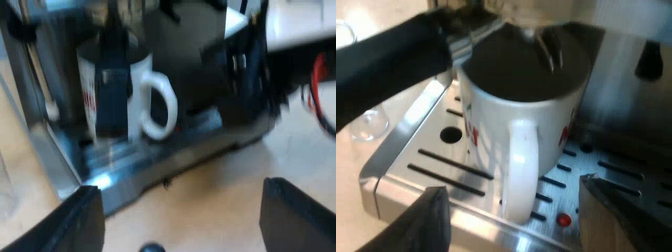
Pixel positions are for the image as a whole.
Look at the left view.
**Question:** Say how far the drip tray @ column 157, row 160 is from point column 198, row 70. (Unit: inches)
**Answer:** 7.8 in

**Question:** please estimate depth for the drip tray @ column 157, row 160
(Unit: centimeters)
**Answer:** 36.7 cm

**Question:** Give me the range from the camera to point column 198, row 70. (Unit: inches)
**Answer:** 19.8 in

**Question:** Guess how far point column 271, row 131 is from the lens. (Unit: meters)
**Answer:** 0.503 m

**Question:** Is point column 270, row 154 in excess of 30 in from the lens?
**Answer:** no

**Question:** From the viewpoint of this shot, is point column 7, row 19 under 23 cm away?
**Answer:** no

